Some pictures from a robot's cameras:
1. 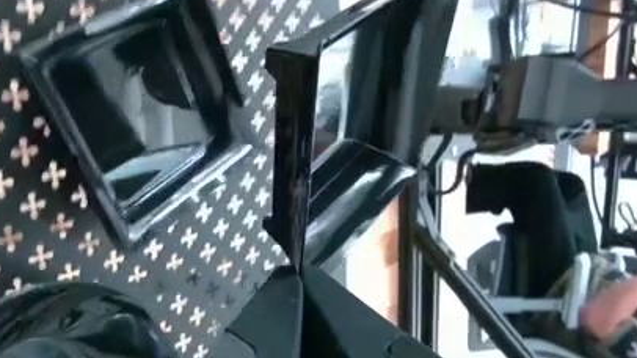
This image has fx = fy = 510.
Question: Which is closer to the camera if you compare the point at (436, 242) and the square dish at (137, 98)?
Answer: the square dish at (137, 98)

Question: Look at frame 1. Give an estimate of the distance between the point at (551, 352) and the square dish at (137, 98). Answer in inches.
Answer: 74.5 in

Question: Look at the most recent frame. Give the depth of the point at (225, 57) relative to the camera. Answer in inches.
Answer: 6.9 in

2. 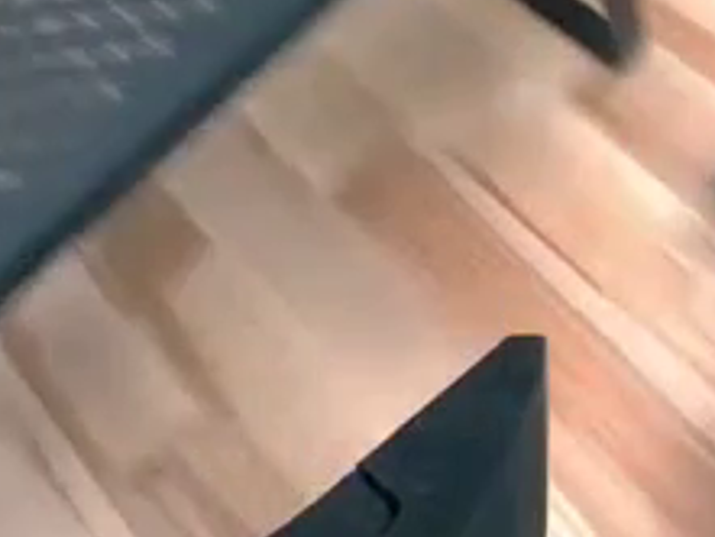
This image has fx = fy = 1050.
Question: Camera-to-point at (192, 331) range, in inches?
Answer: 16.7 in

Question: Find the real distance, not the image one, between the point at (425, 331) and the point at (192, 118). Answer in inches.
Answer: 5.9 in

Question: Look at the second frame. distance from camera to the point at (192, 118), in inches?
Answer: 10.6 in

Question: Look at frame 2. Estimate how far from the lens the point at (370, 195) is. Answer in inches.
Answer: 16.5 in

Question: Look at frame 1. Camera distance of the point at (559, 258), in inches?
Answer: 70.7 in

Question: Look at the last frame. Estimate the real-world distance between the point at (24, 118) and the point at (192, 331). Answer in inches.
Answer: 6.2 in

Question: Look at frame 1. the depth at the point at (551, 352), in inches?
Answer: 68.9 in

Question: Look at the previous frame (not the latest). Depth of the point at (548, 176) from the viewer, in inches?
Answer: 71.5 in

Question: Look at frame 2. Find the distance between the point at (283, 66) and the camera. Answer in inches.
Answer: 18.1 in

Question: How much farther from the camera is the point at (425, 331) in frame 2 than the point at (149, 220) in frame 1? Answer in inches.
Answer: 9.2 in

